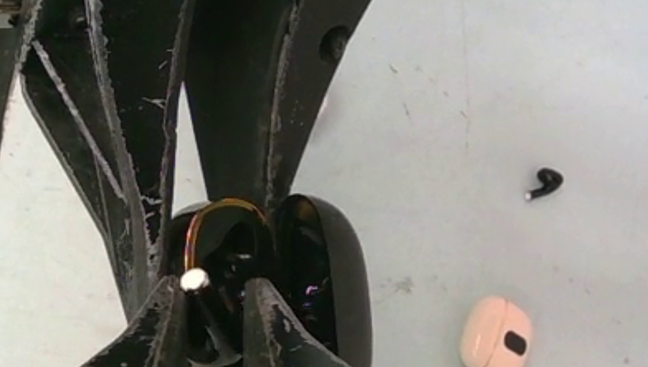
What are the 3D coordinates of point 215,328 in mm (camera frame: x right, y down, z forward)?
(-24, 32, 154)

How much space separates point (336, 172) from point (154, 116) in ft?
1.09

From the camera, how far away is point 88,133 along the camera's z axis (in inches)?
6.57

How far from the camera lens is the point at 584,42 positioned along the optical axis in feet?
1.99

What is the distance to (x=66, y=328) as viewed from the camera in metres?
0.38

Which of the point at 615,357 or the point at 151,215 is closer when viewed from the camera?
the point at 151,215

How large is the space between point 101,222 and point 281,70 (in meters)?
0.07

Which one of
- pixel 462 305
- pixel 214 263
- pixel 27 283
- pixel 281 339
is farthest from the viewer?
pixel 462 305

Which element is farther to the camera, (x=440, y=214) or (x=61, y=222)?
(x=440, y=214)

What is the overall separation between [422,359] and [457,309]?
0.144 ft

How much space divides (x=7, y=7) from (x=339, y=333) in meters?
0.12

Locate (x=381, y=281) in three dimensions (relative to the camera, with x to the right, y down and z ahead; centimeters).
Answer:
(3.5, 6.4, 47.2)

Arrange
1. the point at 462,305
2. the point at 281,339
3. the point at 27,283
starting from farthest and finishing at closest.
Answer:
1. the point at 462,305
2. the point at 27,283
3. the point at 281,339

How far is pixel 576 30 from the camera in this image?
1.985 feet

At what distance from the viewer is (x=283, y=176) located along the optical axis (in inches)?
6.72

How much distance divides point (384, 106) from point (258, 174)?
1.135ft

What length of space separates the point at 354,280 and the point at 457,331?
0.35 metres

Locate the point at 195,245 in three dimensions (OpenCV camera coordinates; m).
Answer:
(-0.029, 0.014, 0.157)

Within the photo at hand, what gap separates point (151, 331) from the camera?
10.7 cm

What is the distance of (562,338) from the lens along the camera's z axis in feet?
1.72

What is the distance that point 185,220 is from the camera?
0.17 metres

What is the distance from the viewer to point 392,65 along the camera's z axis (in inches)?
20.39
